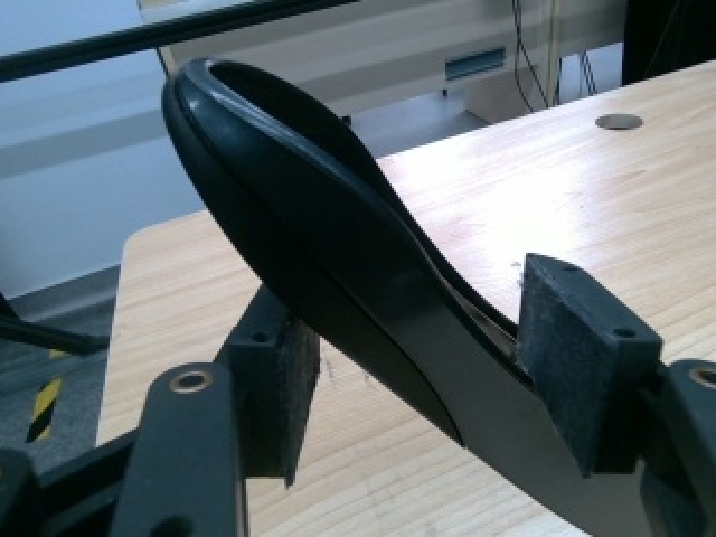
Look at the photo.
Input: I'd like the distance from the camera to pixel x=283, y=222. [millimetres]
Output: 75 mm
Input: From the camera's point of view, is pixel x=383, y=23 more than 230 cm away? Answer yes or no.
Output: No
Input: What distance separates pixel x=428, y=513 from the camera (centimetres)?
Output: 23.3 cm
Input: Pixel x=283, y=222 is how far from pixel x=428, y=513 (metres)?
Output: 0.207 m
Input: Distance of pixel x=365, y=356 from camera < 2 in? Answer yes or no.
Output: No
